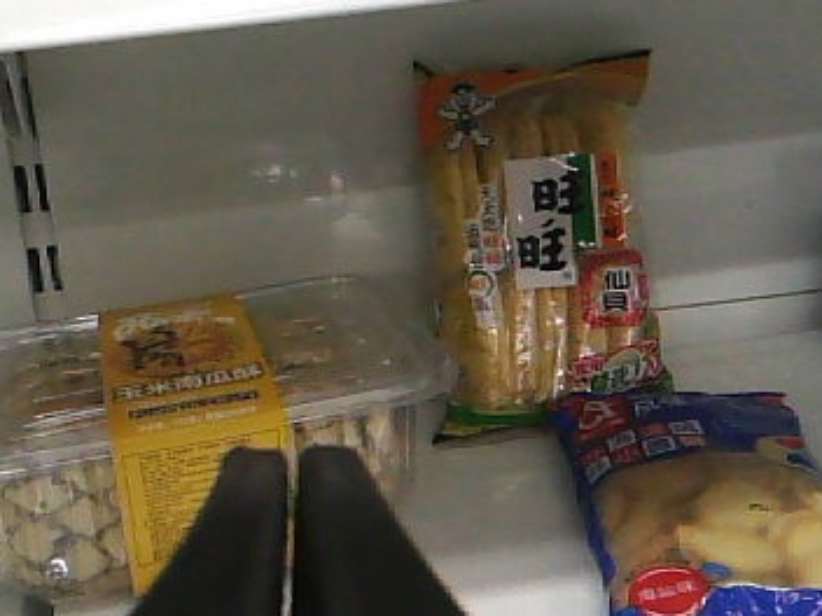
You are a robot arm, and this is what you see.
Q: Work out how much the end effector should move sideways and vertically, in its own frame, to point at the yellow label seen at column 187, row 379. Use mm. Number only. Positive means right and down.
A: (-46, 167)
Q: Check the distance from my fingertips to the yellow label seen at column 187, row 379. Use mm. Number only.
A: 390
